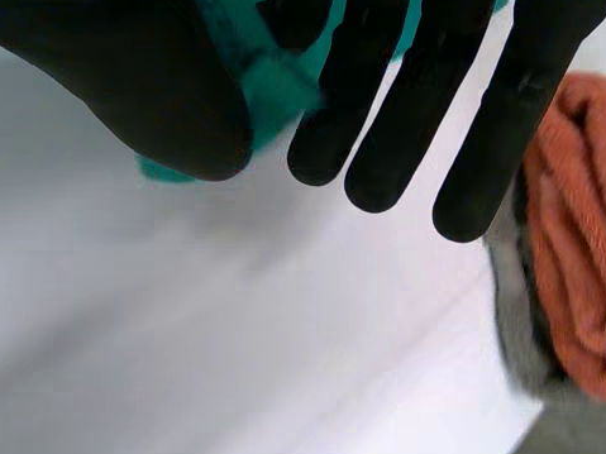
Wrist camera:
Which one is farther, camera-wise: the grey cloth at (519, 319) or the spot at (252, 402)?
the grey cloth at (519, 319)

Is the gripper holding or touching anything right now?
Yes, its black fingers appear to be holding a teal cloth.

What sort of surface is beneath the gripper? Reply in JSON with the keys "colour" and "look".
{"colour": "white", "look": "smooth and plain, with soft shadows"}

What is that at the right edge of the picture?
Folded orange and grey cloths, like towels

